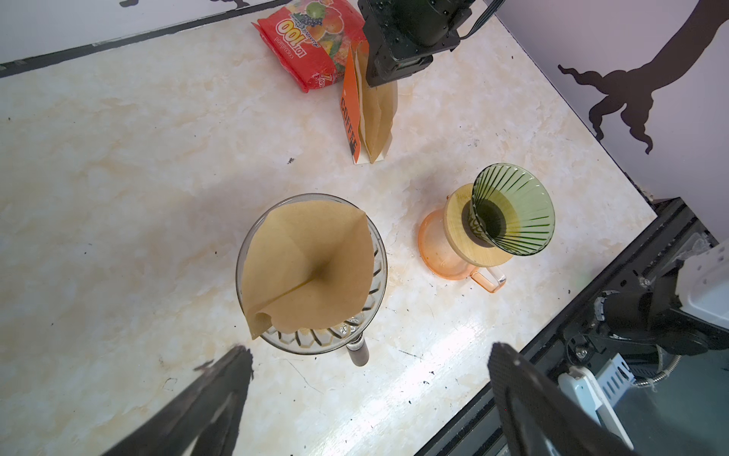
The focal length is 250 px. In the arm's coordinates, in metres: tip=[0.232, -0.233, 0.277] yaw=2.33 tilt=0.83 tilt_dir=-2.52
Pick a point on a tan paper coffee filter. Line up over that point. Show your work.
Tan paper coffee filter: pixel (310, 258)
Where the gripper would land: (347, 342)
Gap right in the image: about -0.033 m
Gap up in the image: about 0.064 m
Image right, in the arm's axes = (cos(yaw), sin(yaw)) = (cos(2.33), sin(2.33)) = (-0.688, 0.725)
Image up, in the arm's axes = (-sin(yaw), cos(yaw)) = (-0.725, -0.688)
Move = gap right * image right + gap up * image up = -0.033 * (-0.688, 0.725) + 0.064 * (-0.725, -0.688) = (-0.024, -0.068) m
Goal = tip + move = (0.232, -0.233) + (-0.024, -0.068) = (0.208, -0.301) m
Distance to move = sqrt((-0.024)^2 + (-0.068)^2) = 0.072 m
Lined up before moving (within 0.02 m)? 0.072 >= 0.02, so no
